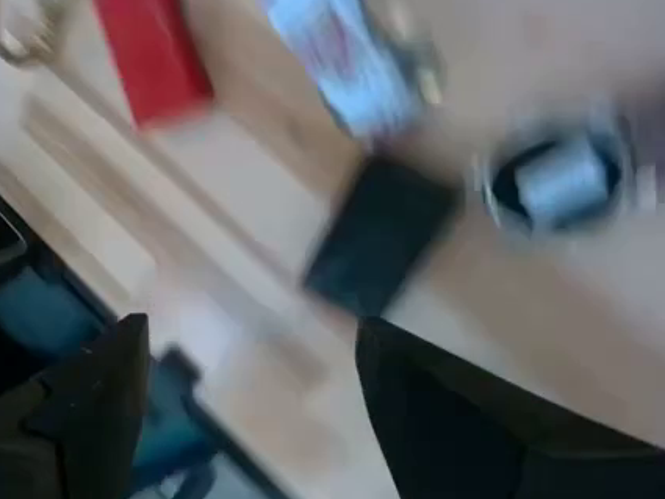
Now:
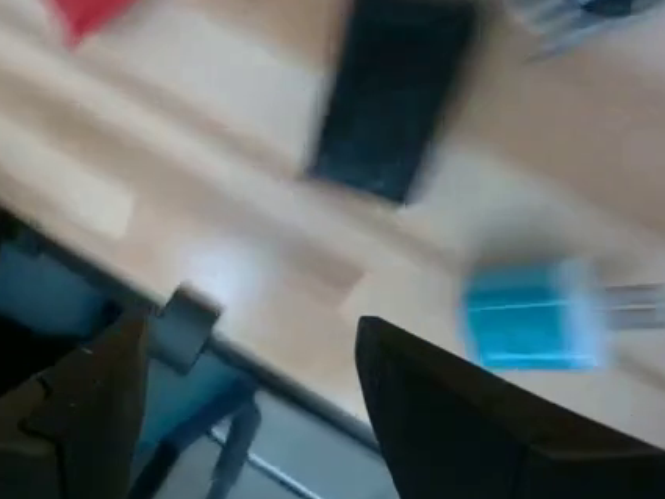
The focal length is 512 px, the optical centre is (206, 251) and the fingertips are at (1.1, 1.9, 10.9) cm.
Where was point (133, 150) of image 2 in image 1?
[164, 224]
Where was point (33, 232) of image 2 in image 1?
[58, 265]
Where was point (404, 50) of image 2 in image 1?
[394, 213]
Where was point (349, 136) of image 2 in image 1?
[338, 261]
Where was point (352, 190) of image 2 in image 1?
[333, 305]
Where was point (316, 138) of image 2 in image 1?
[314, 255]
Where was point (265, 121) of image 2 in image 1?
[277, 231]
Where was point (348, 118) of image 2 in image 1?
[339, 247]
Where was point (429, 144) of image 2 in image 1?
[403, 283]
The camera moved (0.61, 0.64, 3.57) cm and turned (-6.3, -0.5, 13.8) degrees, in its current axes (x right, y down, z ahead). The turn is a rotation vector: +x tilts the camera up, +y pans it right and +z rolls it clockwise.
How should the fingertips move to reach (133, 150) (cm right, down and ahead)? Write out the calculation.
In image 1: (164, 224)
Lens distortion: small
Corrected for the turn = (164, 224) rotated by (6.3, 0.5, -13.8) degrees = (156, 178)
Disparity in y = 178 - 150 = 28 px
Pixels from centre = 178 - 251 = -73 px
Depth = (focal length * move down - pixels from centre * move ahead) / disparity = (512 * 0.64 - (-73) * 3.57) / 28 = (327.68 - (-260.61)) / 28 = 588.29 / 28 = 21.0 cm
Right of the camera = (x - centre x) * depth / focal length = (133 - 206) * 21.0 / 512 = -3.0 cm
Down from the camera = (y - centre y) * depth / focal length = (150 - 251) * 21.0 / 512 = -4.1 cm
Offset = (right, down, depth) - fingertips = (-3.0, -4.1, 21.0) - (1.1, 1.9, 10.9) = (-4.1, -6.0, 10.1) cm
If I closed now, would that point be between the fingertips? no
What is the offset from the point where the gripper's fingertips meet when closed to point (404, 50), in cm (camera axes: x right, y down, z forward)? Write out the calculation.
In image 1: (394, 213)
Lens distortion: small
Corrected for the turn = (394, 213) rotated by (6.3, 0.5, -13.8) degrees = (381, 110)
Disparity in y = 110 - 50 = 60 px
Pixels from centre = 110 - 251 = -141 px
Depth = (focal length * move down - pixels from centre * move ahead) / disparity = (512 * 0.64 - (-141) * 3.57) / 60 = (327.68 - (-503.37)) / 60 = 831.05 / 60 = 13.9 cm
Right of the camera = (x - centre x) * depth / focal length = (404 - 206) * 13.9 / 512 = 5.4 cm
Down from the camera = (y - centre y) * depth / focal length = (50 - 251) * 13.9 / 512 = -5.5 cm
Offset = (right, down, depth) - fingertips = (5.4, -5.5, 13.9) - (1.1, 1.9, 10.9) = (4.3, -7.4, 3.0) cm
If I closed now, would that point be between the fingertips? no
